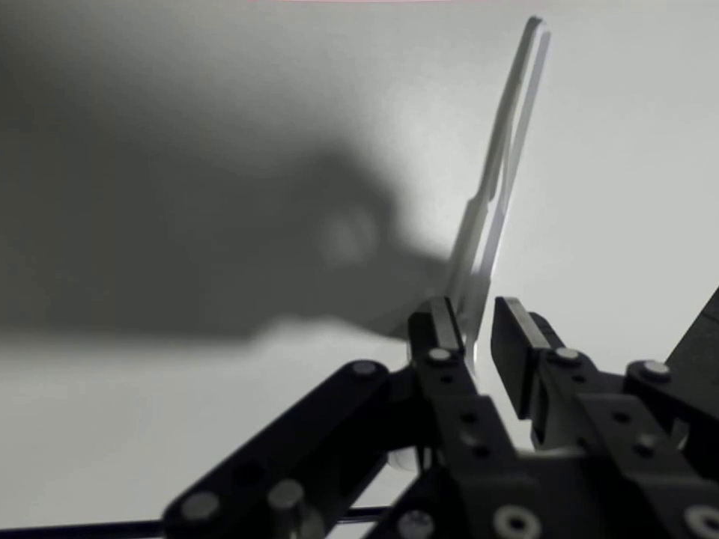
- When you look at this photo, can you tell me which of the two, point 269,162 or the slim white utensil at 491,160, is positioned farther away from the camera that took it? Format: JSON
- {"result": "slim white utensil at 491,160"}
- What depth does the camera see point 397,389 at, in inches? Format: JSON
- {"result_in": 5}
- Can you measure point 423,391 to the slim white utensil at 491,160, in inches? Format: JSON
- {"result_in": 3}
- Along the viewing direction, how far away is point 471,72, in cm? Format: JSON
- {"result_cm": 14}
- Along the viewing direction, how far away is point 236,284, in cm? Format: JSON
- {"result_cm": 14}
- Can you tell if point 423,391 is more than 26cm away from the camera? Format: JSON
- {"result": false}
